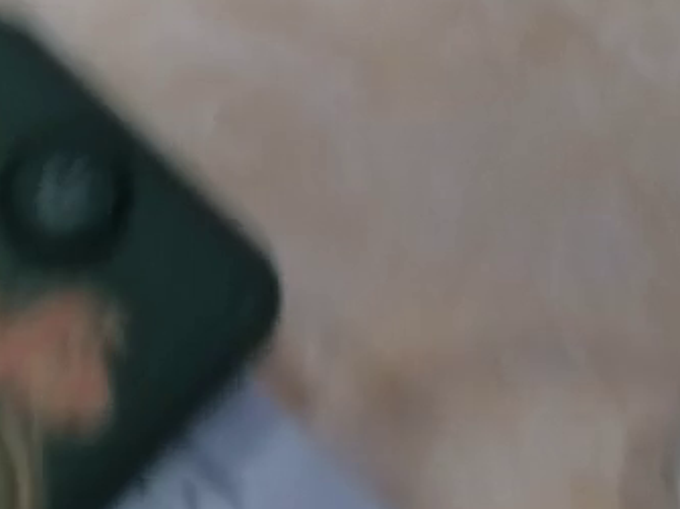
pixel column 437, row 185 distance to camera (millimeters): 218
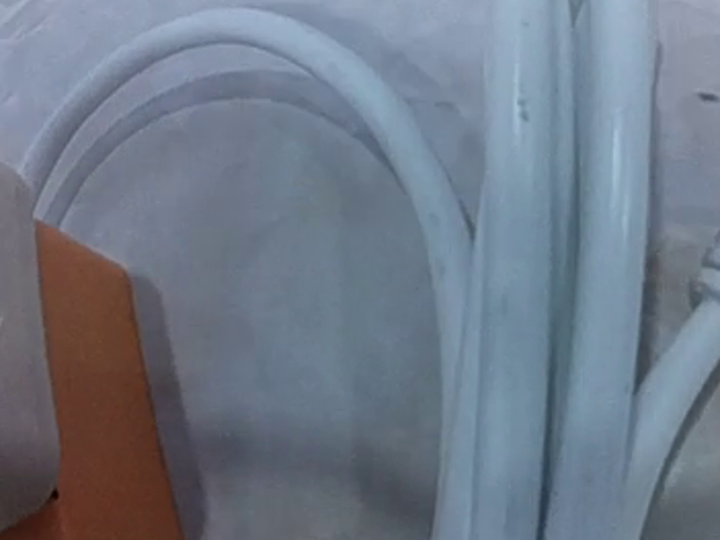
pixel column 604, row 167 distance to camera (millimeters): 72
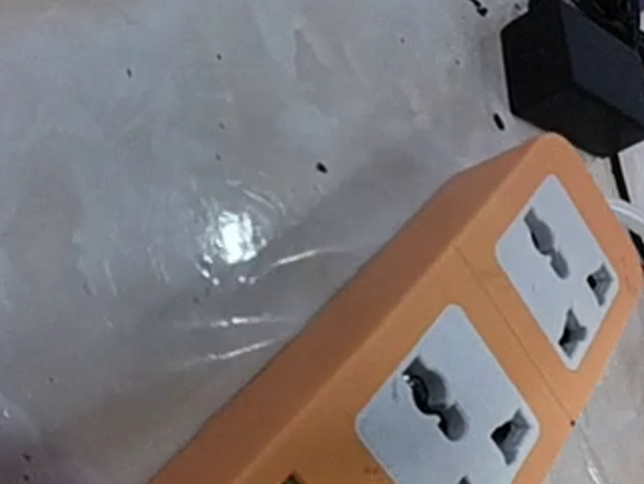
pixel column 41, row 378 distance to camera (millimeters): 114
